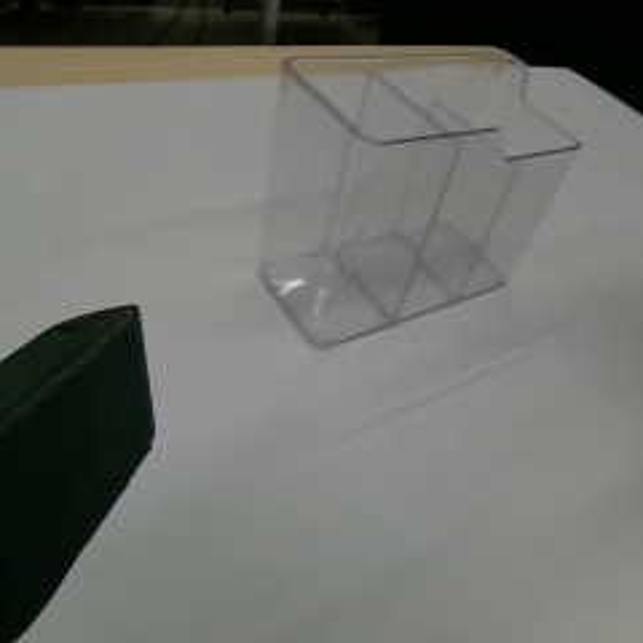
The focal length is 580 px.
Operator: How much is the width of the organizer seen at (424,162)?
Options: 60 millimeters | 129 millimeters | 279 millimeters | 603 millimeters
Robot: 129 millimeters
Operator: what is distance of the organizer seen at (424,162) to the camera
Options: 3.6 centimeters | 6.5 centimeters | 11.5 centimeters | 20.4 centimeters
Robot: 20.4 centimeters
